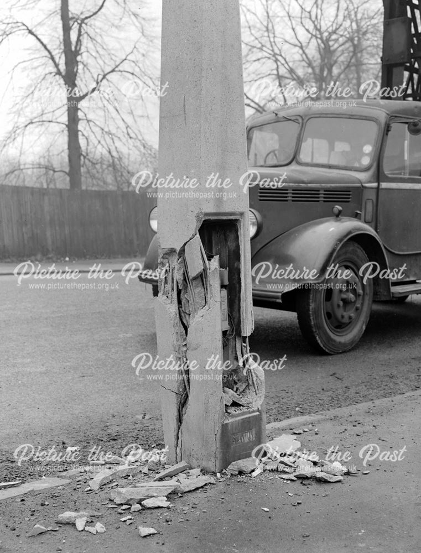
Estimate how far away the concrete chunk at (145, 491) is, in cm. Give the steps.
Endpoints: (109, 498), (180, 485)
Actual size ≈ 33.3 cm
Size in the image = √((180 − 109)² + (498 − 485)²) = 72 px
Focal length ≈ 690 px
Distance = focal length × actual size / size in the image = 690 × 33.3 / 72 = 319.1 cm
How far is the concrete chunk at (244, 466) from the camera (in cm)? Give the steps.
Endpoints: (226, 471), (258, 463)
Actual size ≈ 16.6 cm
Size in the image = √((258 − 226)² + (471 − 463)²) = 33 px
Distance = focal length × actual size / size in the image = 690 × 16.6 / 33 = 347.1 cm
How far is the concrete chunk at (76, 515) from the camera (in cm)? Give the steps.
Endpoints: (57, 516), (99, 517)
Actual size ≈ 18.4 cm
Size in the image = √((99 − 57)² + (517 − 516)²) = 42 px
Distance = focal length × actual size / size in the image = 690 × 18.4 / 42 = 302.3 cm
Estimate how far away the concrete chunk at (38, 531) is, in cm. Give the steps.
Endpoints: (28, 535), (46, 528)
Actual size ≈ 8.6 cm
Size in the image = √((46 − 28)² + (535 − 528)²) = 19 px
Distance = focal length × actual size / size in the image = 690 × 8.6 / 19 = 312.3 cm
